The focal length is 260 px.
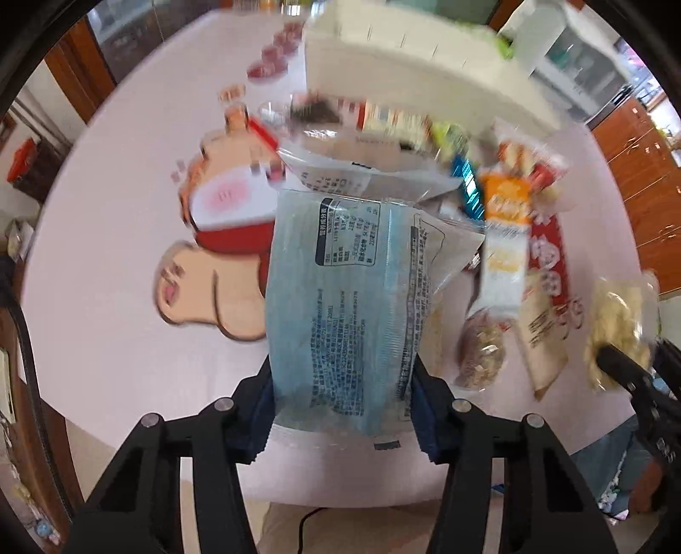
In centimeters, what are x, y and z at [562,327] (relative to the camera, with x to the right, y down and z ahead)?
(26.9, 4.7, 22.6)

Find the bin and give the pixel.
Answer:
[404, 64]

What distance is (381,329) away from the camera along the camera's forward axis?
9.5 cm

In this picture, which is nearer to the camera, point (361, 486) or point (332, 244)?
point (332, 244)

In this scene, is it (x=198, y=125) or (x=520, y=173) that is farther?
(x=198, y=125)

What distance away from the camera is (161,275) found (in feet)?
0.623

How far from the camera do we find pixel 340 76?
205 mm

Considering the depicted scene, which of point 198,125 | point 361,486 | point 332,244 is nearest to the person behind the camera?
point 332,244

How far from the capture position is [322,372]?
96 mm

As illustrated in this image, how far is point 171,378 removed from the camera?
0.174 m

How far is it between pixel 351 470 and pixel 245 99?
0.402 metres

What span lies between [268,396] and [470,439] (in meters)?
0.070

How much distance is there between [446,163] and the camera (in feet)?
0.736

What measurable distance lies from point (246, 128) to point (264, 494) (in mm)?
354

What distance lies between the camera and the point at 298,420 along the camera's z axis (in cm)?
10.0

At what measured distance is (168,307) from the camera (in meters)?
0.185

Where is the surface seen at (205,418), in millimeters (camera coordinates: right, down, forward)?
(-41, 40, 66)

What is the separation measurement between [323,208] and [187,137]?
25.2cm

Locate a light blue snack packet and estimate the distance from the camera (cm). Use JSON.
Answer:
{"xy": [340, 293], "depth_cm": 9.5}
